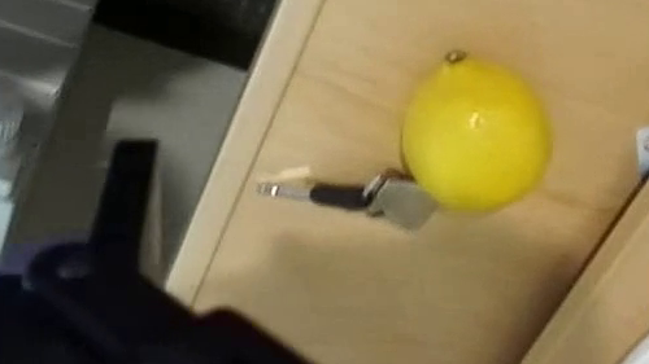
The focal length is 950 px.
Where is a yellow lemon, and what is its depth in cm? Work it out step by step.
Pixel: (474, 123)
Opposite edges: (421, 82), (529, 190)
Size in pixels = √((529 - 421)² + (190 - 82)²) = 153 px
Real size ≈ 7.2 cm
Distance from the camera = focal length · real size / size in pixels = 950 · 7.2 / 153 = 44.7 cm
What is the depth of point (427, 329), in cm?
56.7
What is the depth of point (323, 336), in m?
0.574
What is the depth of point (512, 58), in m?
0.481
